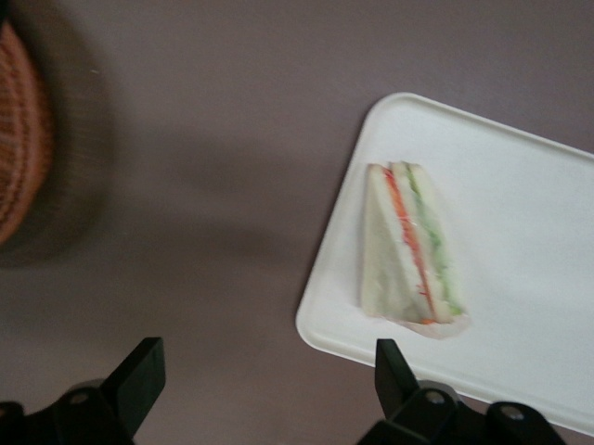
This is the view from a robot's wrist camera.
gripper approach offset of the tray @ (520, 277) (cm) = 18.8
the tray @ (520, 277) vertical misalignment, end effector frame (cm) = down: 2.9
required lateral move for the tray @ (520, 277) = right
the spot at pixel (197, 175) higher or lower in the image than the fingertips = higher
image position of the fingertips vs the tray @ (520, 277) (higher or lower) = lower
